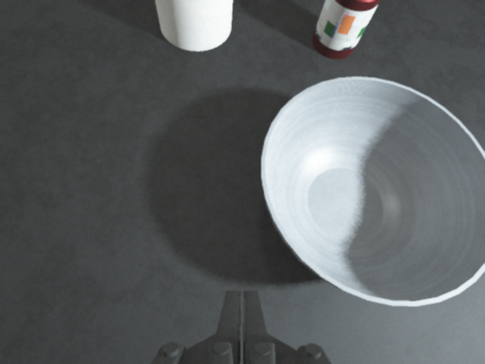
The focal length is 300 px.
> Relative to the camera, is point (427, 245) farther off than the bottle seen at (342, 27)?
no
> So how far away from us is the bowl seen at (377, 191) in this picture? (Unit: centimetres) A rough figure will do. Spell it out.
thirty-one centimetres
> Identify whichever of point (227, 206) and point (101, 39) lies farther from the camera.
point (101, 39)
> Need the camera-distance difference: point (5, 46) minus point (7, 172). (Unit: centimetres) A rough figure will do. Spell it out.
six centimetres
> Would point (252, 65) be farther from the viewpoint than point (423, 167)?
yes
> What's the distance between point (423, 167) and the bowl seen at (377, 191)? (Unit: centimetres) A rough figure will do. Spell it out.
five centimetres
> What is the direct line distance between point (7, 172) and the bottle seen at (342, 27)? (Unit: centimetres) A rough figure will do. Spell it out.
thirty-eight centimetres
